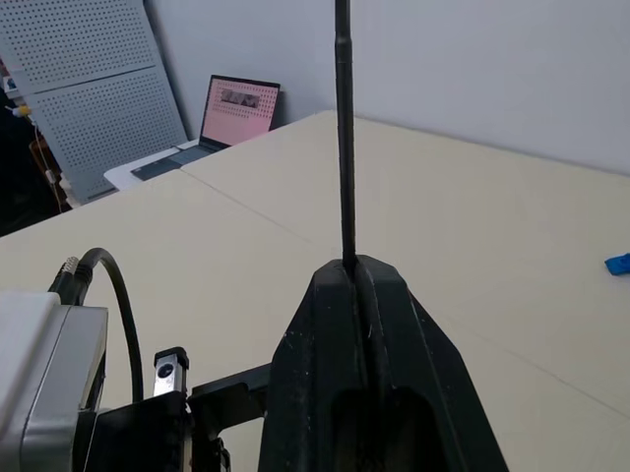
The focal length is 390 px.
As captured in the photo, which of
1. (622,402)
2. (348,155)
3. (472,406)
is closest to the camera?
(472,406)

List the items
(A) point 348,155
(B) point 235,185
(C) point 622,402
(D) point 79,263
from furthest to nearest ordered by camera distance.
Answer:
(B) point 235,185, (C) point 622,402, (D) point 79,263, (A) point 348,155

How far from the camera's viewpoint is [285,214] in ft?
1.826

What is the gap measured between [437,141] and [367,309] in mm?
710

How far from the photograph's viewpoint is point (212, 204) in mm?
614

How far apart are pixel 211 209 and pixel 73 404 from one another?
52.0 cm

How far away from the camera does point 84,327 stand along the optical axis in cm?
11.2

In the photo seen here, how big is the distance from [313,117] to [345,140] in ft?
2.779

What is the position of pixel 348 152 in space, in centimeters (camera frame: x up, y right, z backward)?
(1.9, 0.9, -8.6)

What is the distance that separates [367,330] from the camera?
0.071 m

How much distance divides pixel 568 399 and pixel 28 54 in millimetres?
1442

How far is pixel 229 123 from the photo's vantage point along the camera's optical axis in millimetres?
1103

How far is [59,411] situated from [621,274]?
0.483m

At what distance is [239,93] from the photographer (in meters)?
1.062

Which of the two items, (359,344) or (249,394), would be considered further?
(249,394)

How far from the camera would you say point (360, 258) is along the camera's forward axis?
8.9 cm

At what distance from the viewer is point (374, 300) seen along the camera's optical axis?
7.2 centimetres

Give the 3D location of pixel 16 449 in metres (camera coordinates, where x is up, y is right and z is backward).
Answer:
(-0.048, -0.066, -0.087)

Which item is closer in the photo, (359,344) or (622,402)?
(359,344)

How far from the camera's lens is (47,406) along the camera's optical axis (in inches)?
3.60

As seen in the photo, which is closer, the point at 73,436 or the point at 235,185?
the point at 73,436

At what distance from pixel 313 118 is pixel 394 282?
0.863 metres

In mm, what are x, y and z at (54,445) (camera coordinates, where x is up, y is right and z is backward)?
(-48, -59, -89)
